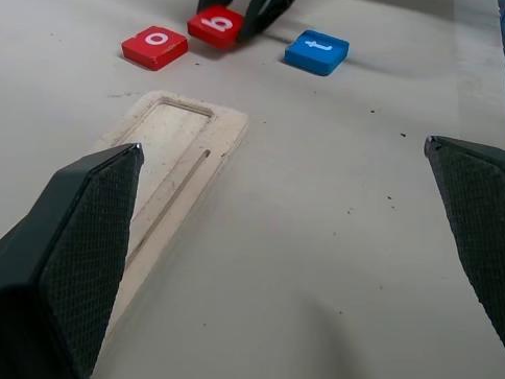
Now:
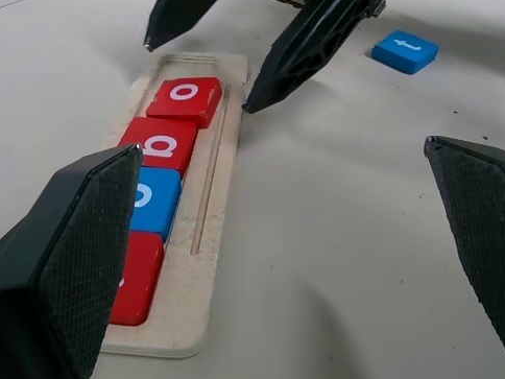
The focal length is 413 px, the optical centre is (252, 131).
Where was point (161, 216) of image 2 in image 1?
hidden
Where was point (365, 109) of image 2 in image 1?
[284, 121]
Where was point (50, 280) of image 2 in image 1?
on the gripper
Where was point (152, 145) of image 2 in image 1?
hidden
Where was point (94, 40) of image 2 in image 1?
out of view
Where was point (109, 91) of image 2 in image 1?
[3, 142]
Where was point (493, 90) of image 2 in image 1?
[404, 82]
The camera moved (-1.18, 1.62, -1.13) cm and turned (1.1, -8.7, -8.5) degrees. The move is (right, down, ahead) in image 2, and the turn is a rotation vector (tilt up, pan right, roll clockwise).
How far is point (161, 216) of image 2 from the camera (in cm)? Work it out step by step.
Same point in image 1: hidden, so can't triangulate
Depth by eye: about 15.5 cm
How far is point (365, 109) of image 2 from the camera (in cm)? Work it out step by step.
Same point in image 1: (284, 121)
Lens distortion: small
With the camera's turn undone = (284, 121) rotated by (-1.1, 8.7, 8.5) degrees = (349, 138)
Shift in y = 138 - 109 = 29 px
Pixels from centre = 138 - 131 = 7 px
Depth = (focal length * move down - pixels from centre * move ahead) / shift = (413 * 1.62 - 7 * (-1.13)) / 29 = (669.06 - (-7.91)) / 29 = 676.97 / 29 = 23.3 cm
